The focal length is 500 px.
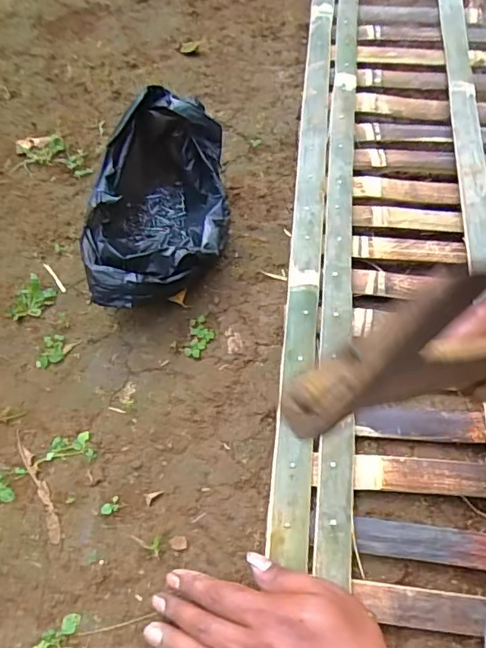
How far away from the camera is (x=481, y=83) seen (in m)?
0.646

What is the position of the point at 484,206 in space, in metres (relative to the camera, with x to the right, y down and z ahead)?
(0.257, -0.125, 0.533)

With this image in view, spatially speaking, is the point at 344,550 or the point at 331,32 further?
the point at 331,32

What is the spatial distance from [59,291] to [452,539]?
44.9cm

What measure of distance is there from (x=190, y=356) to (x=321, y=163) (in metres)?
0.266

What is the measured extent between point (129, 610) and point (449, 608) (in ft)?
0.821

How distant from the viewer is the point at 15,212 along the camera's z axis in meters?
0.613

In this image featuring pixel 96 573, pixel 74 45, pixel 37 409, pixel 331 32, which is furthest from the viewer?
pixel 74 45

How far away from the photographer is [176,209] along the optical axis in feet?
1.900

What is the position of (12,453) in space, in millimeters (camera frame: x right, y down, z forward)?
(-214, 120, 467)

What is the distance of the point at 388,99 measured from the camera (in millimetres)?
639

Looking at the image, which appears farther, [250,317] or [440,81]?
[440,81]

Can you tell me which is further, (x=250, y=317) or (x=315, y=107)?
(x=315, y=107)

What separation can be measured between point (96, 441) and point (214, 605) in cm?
18.1

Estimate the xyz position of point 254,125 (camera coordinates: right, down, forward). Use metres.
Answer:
(0.015, -0.262, 0.661)

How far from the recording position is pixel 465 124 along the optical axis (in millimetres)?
585

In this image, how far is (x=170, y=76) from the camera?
29.23 inches

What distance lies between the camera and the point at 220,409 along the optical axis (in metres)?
0.478

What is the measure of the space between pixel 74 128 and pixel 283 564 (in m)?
0.599

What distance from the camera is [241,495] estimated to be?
438 mm

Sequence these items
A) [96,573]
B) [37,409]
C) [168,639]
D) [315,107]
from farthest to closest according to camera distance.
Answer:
[315,107] → [37,409] → [96,573] → [168,639]

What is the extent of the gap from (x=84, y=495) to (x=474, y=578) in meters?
0.332

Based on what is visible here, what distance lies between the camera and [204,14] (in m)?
0.817
